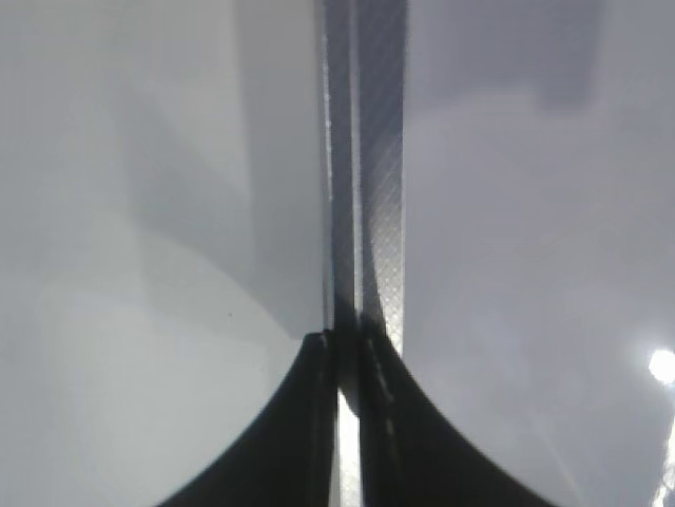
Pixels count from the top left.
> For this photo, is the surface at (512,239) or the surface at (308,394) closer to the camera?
surface at (308,394)
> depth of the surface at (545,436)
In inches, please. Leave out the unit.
5.2
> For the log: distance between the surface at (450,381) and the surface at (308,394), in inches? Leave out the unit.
1.9
